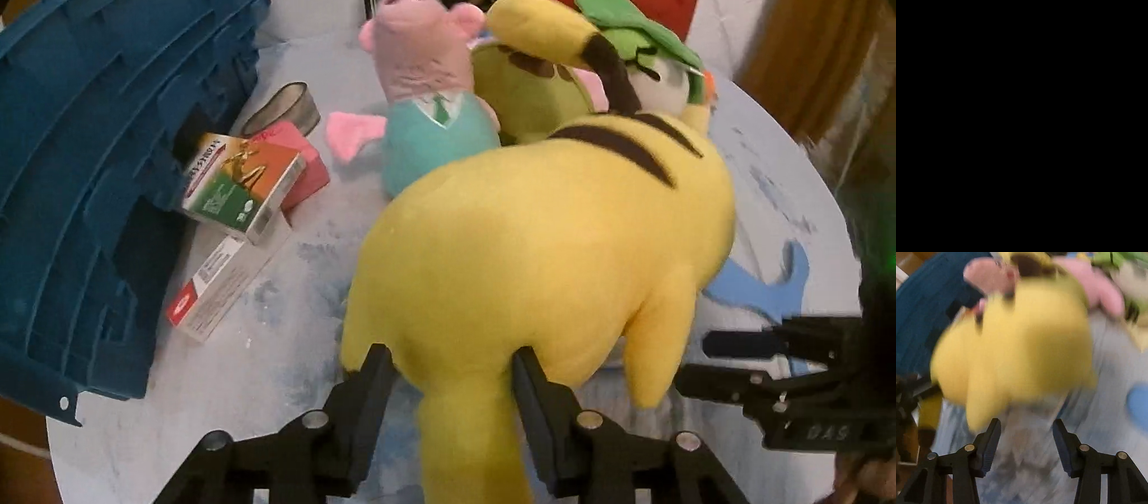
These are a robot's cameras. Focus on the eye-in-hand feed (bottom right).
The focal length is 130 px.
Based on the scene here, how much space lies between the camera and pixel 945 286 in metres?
0.302

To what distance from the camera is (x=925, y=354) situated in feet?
1.083

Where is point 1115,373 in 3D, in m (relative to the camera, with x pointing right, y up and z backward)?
(0.154, 0.010, -0.183)

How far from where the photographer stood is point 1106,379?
187 millimetres

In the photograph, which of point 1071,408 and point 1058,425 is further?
point 1071,408

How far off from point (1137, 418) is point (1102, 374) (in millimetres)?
94

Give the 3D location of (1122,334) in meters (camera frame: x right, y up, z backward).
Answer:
(0.192, 0.089, -0.195)

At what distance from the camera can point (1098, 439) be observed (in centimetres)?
15.8

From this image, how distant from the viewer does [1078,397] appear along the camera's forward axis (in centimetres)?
19.8

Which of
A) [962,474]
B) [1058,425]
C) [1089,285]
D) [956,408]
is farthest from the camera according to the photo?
[956,408]

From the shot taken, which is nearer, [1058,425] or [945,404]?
[1058,425]

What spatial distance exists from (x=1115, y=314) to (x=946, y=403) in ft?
1.533

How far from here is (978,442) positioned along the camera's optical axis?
8.4 centimetres

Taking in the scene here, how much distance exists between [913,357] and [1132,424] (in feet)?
1.729

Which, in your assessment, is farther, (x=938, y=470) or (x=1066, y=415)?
(x=1066, y=415)

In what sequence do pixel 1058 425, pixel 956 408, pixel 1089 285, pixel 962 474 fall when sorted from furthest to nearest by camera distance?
pixel 956 408 → pixel 1089 285 → pixel 1058 425 → pixel 962 474

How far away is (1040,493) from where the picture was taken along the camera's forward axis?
0.157 m

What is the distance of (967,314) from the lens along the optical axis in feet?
1.200

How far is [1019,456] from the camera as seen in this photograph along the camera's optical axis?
0.200 metres

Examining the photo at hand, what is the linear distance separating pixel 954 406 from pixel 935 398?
0.201 metres

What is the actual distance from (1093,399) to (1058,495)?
0.545 feet

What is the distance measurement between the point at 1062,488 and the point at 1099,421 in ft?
0.394

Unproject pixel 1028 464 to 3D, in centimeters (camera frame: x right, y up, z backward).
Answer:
(1.0, -14.2, -18.8)
